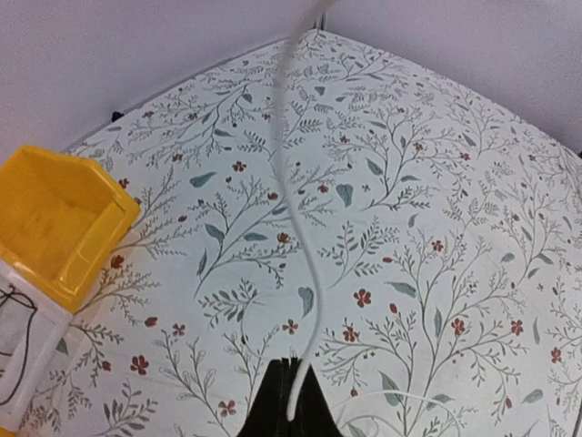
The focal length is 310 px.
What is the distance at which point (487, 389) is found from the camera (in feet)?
0.664

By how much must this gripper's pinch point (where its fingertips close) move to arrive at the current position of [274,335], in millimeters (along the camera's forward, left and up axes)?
(143, 12, -46)

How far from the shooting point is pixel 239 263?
277mm

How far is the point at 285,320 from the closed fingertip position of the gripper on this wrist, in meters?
0.156

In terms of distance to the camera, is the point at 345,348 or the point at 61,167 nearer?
the point at 345,348

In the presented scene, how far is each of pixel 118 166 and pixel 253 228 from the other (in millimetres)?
202

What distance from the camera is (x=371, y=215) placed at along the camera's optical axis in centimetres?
31.8

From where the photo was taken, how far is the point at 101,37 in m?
0.348

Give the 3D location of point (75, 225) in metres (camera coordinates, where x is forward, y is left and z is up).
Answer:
(0.288, 0.236, -0.012)

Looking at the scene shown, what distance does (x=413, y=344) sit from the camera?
23.2cm

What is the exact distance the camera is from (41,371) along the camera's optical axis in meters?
0.172

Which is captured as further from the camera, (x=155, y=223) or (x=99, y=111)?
(x=99, y=111)

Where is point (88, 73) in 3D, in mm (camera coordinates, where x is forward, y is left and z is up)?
(365, 298, 210)

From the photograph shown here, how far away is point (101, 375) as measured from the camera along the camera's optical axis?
0.201 metres

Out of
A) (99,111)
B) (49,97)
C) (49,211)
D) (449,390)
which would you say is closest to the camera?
(449,390)

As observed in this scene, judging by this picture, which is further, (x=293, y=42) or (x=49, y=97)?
(x=293, y=42)

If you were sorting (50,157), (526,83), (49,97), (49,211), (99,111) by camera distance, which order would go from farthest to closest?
1. (526,83)
2. (99,111)
3. (49,97)
4. (49,211)
5. (50,157)

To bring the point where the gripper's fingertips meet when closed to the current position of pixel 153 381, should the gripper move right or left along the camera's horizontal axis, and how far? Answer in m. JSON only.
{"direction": "left", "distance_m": 0.107}

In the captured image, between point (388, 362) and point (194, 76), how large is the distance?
0.516 m

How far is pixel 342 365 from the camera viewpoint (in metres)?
0.223

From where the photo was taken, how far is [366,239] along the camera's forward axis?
29.8 centimetres

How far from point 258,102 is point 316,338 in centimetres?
34.4

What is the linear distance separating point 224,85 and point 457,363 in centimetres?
49.7

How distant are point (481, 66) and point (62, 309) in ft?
2.630

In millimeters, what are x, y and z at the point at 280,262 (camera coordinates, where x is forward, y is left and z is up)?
(279, 7, -44)

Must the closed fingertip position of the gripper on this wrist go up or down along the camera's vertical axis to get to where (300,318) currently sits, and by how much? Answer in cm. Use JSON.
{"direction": "down", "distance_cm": 3.4}

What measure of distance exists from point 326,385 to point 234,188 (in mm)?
219
